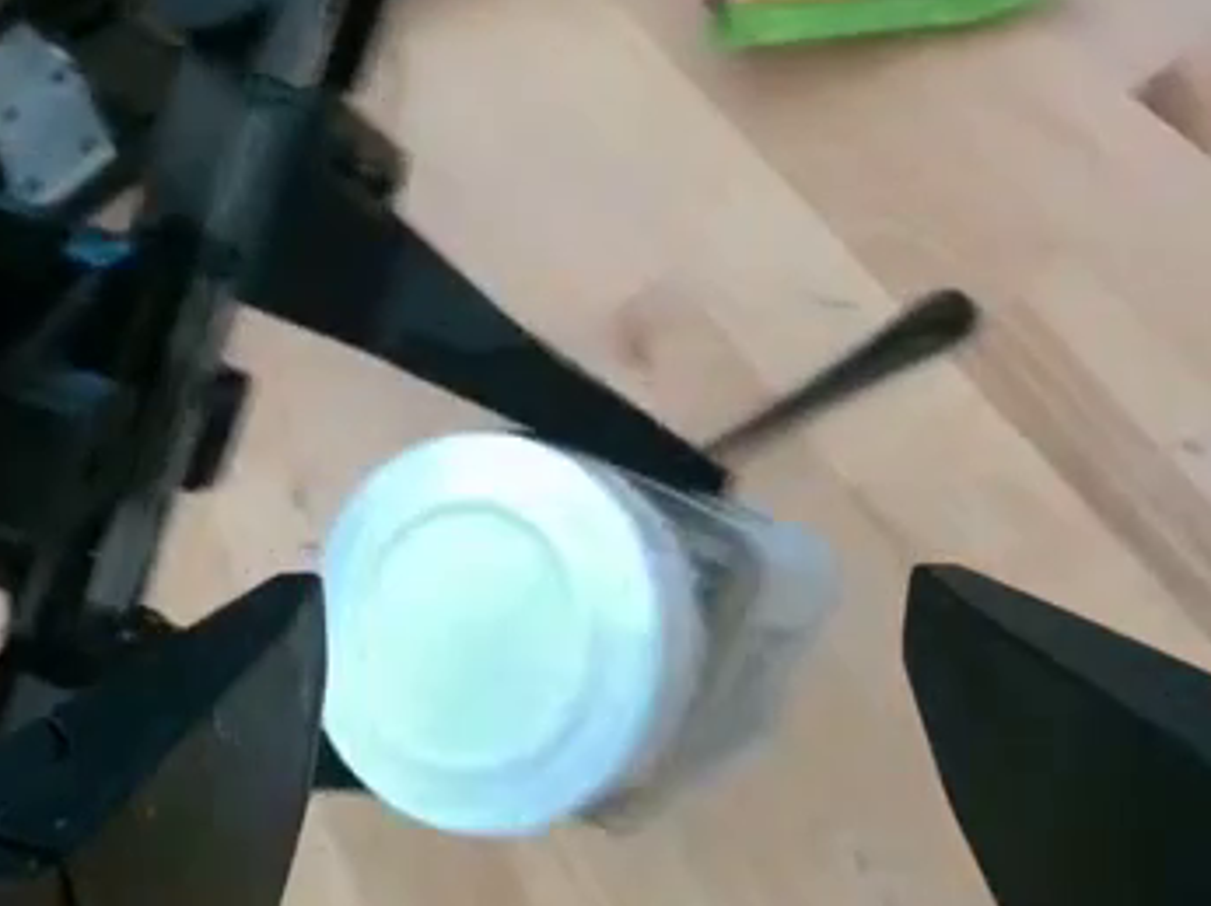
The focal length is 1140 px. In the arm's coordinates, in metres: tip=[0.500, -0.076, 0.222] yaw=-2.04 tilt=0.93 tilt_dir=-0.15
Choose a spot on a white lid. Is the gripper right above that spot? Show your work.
White lid: pixel (495, 624)
Going straight down, the gripper lands at: (633, 629)
Gap right in the picture: about -0.016 m
Gap up in the picture: about 0.003 m
Picture right, in the arm's axes = (cos(yaw), sin(yaw)) = (cos(-2.04), sin(-2.04)) = (-0.452, -0.892)
Picture up, in the arm's axes = (-sin(yaw), cos(yaw)) = (0.892, -0.452)
Move = gap right * picture right + gap up * picture up = -0.016 * (-0.452, -0.892) + 0.003 * (0.892, -0.452) = (0.010, 0.013) m
Goal = tip + move = (0.500, -0.076) + (0.010, 0.013) = (0.510, -0.063) m
Distance to move = sqrt(0.010^2 + 0.013^2) = 0.016 m
Lined up (within 0.02 m)? 0.016 < 0.02, so yes
